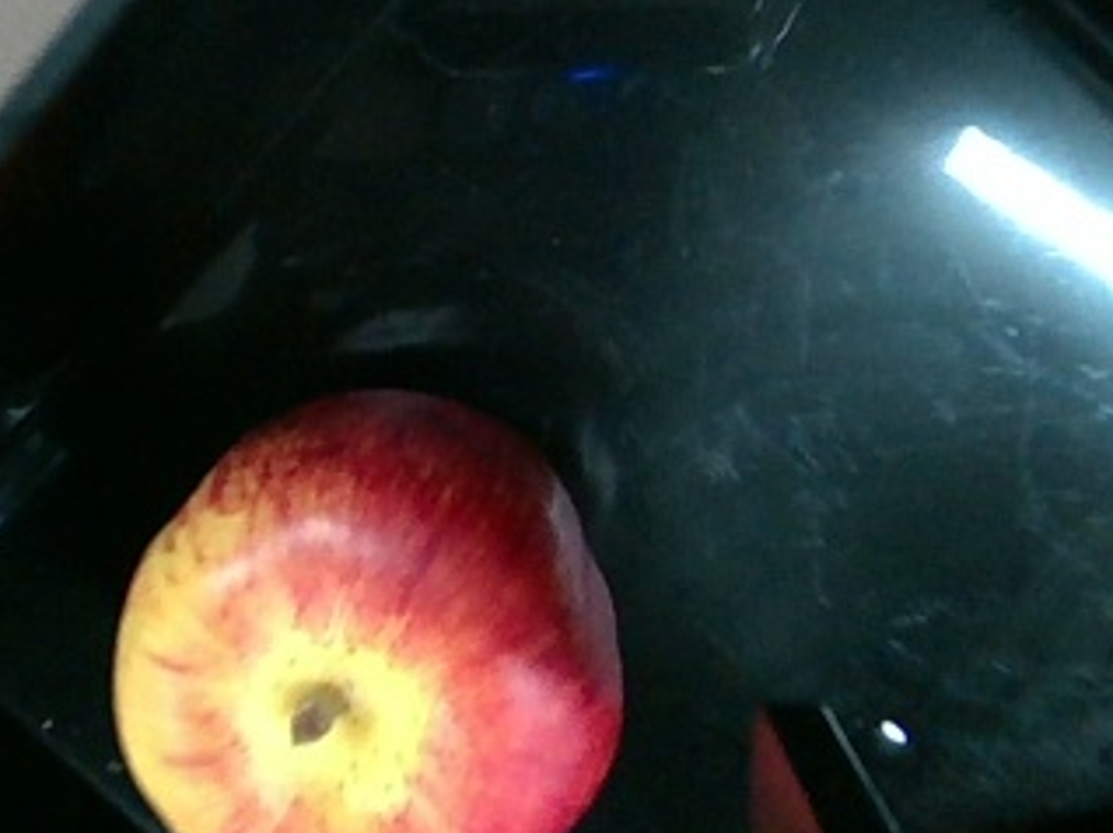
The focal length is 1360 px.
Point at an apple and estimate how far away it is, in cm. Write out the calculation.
Location: (369, 663)
Edge pixels: (126, 762), (596, 570)
Apparent size = √((596 − 126)² + (762 − 570)²) = 508 px
Physical size ≈ 6.9 cm
Depth = focal length × physical size / apparent size = 1360 × 6.9 / 508 = 18.5 cm
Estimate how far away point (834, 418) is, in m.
0.23
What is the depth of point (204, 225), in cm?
23.4
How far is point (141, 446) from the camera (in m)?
0.24
